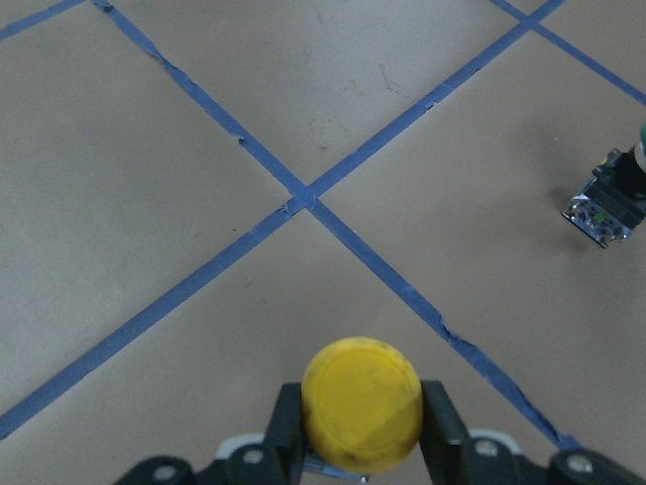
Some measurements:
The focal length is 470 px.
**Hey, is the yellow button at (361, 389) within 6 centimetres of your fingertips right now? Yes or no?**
Yes.

